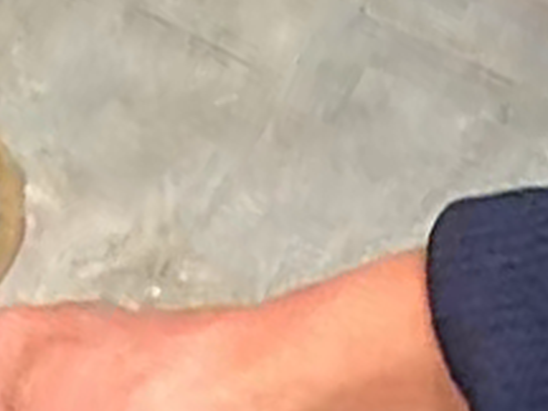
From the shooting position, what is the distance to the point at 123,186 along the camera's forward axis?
649 mm

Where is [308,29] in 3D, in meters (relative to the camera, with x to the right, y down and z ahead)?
(0.016, -0.085, 0.695)

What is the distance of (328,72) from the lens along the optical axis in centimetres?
67.8

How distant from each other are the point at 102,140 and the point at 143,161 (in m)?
0.02

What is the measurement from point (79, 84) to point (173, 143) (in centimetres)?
5.5

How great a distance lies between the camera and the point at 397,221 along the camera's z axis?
2.059 feet

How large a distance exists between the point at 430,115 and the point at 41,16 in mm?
192

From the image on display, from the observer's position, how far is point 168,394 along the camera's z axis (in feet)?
1.18

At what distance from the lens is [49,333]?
0.39 meters

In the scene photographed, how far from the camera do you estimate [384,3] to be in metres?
0.70

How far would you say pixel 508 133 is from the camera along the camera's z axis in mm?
628

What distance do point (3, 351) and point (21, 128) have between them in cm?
28.4

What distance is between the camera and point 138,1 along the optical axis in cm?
69.7

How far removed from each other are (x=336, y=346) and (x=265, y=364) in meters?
0.02

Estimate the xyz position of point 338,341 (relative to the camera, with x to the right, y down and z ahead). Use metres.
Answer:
(0.016, 0.033, 0.351)

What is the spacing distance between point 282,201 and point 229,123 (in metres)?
0.05

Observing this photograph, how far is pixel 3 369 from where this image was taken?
39.2 cm

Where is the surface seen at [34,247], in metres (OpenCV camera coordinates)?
(-0.106, 0.019, 0.642)
